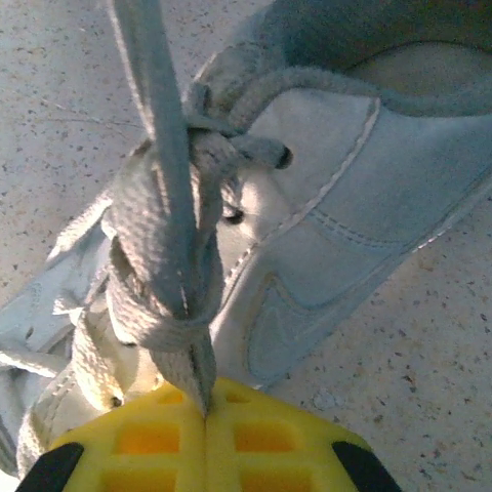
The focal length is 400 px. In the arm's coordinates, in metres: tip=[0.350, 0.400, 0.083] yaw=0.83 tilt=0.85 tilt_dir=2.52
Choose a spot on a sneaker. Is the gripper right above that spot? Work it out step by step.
Sneaker: pixel (353, 205)
Where the gripper would land: (206, 399)
Gap right in the image ≈ 0.033 m
Gap up in the image ≈ 0.034 m
Image right, in the arm's axes = (cos(yaw), sin(yaw)) = (cos(0.83), sin(0.83)) = (0.675, 0.738)
Image up, in the arm's axes = (-sin(yaw), cos(yaw)) = (-0.738, 0.675)
Move = gap right * image right + gap up * image up = 0.033 * (0.675, 0.738) + 0.034 * (-0.738, 0.675) = (-0.003, 0.047) m
New position = tip + move = (0.350, 0.400) + (-0.003, 0.047) = (0.347, 0.447) m
Length of the move = sqrt((-0.003)^2 + 0.047^2) = 0.047 m
Lined up (within 0.02 m)? 0.047 >= 0.02, so no
